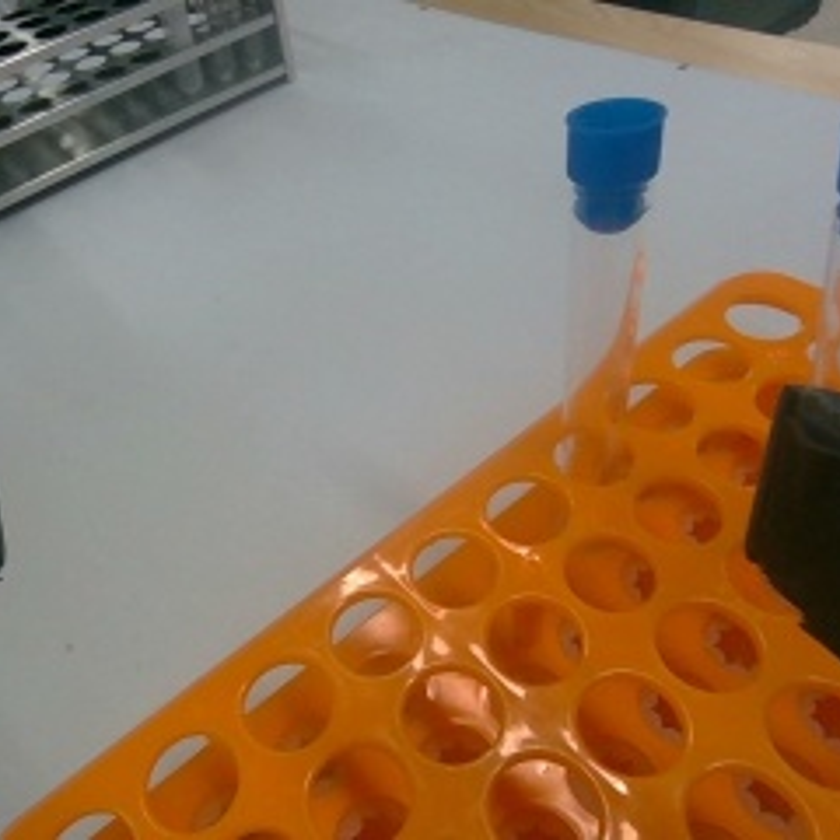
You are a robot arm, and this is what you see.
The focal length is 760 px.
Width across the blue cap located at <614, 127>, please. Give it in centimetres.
approx. 1.4 centimetres

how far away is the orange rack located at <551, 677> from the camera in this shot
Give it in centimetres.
approx. 14.8 centimetres

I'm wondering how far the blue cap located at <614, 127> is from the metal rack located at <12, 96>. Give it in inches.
approx. 14.6 inches

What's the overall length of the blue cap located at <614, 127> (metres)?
approx. 0.023 metres

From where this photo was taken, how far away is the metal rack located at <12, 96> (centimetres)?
approx. 40.3 centimetres

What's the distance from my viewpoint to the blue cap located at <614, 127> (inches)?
approx. 5.0 inches

